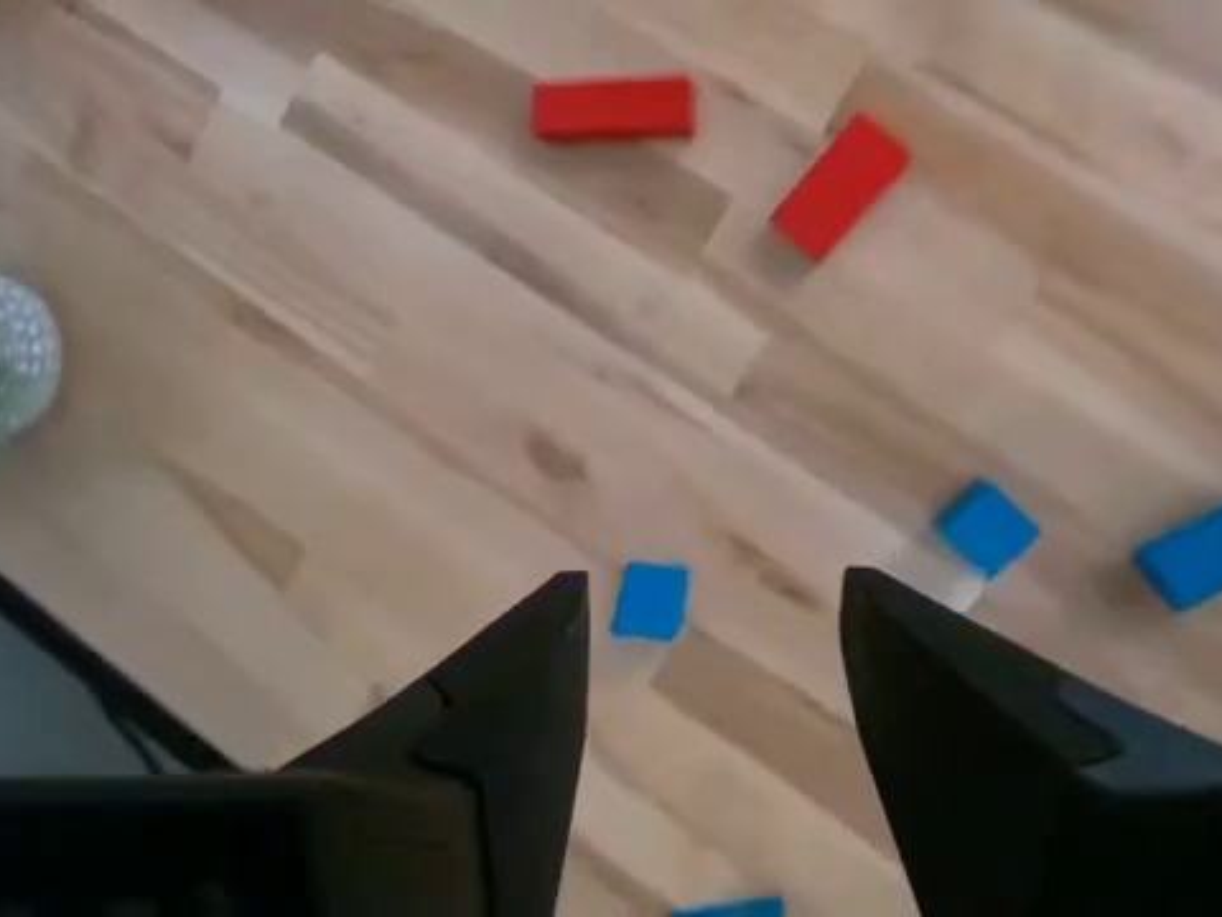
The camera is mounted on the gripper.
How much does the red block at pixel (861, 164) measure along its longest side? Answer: Looks like 60 millimetres.
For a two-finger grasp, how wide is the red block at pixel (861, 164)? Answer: 30 millimetres or so.
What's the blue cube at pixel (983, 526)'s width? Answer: Best guess: 35 millimetres.
